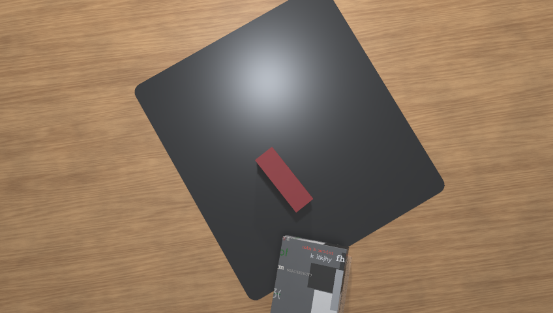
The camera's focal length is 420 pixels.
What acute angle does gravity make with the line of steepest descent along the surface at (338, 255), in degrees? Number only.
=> 75
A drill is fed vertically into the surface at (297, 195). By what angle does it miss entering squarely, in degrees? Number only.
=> 0
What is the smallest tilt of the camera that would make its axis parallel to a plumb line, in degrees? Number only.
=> 4
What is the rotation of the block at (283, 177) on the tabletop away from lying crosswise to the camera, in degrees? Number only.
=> 52
